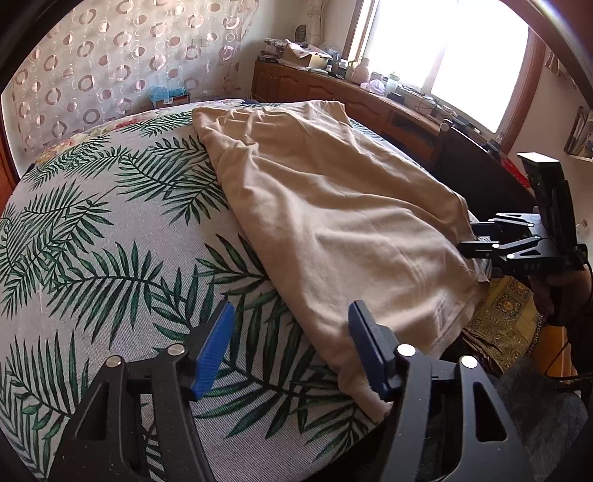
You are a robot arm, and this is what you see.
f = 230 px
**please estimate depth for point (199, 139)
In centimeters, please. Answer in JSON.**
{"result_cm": 24.8}

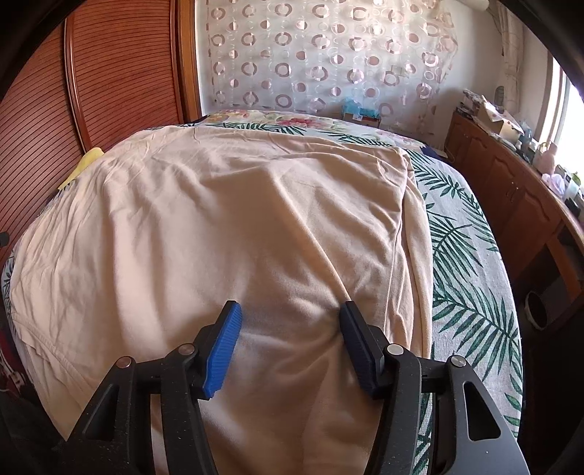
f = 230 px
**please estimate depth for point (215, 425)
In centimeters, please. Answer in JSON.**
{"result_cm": 7.8}

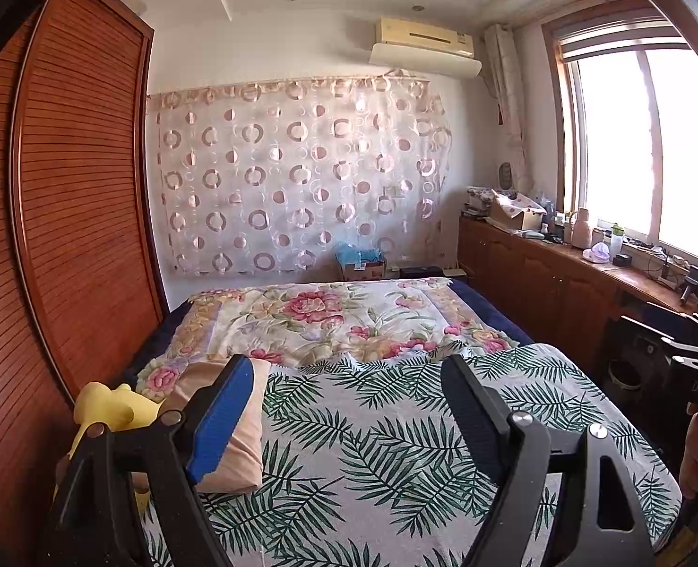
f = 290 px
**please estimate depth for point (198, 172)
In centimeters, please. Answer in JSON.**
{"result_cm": 176.2}

